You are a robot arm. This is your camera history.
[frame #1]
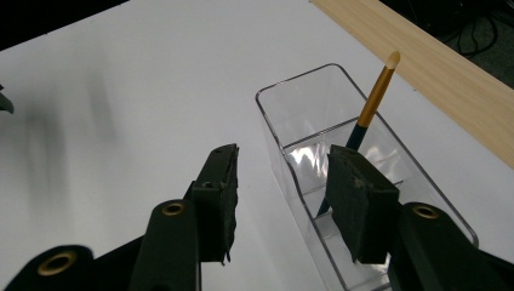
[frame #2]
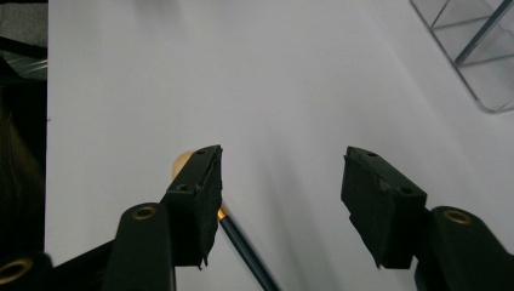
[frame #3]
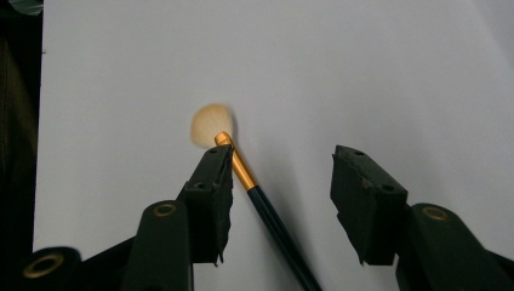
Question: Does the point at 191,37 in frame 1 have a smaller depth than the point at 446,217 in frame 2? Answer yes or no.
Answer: no

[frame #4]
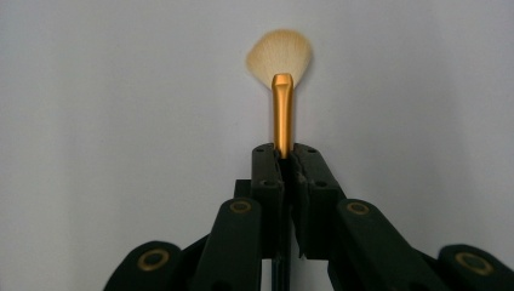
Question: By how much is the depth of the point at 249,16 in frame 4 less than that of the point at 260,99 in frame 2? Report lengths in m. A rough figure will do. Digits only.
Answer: 0.09

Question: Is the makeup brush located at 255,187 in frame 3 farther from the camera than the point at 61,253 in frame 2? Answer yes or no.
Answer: no

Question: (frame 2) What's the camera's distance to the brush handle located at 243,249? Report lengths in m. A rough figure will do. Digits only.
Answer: 0.16

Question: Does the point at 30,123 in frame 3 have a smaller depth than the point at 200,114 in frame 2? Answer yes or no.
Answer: no

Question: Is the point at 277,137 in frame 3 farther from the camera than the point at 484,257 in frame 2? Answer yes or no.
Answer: yes

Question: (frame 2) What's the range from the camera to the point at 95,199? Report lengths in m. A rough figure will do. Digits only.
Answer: 0.18

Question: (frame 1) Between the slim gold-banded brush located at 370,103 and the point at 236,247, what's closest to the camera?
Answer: slim gold-banded brush located at 370,103

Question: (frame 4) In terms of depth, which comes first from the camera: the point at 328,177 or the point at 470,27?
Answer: point at 328,177

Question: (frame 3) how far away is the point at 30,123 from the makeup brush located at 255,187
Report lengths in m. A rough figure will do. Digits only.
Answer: 0.28

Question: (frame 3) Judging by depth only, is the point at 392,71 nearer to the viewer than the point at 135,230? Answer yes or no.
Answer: no

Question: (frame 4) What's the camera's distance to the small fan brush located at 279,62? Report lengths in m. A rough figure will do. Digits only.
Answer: 0.09

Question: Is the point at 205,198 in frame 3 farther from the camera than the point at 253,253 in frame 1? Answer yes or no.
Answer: no

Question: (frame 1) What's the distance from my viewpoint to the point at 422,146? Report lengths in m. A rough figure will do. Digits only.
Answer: 0.25

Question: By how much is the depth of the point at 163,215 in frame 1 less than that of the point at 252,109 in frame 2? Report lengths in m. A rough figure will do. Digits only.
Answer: 0.14

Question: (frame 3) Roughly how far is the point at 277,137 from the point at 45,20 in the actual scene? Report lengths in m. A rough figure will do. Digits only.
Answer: 0.19

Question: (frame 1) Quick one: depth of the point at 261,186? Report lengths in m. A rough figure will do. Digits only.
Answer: 0.25

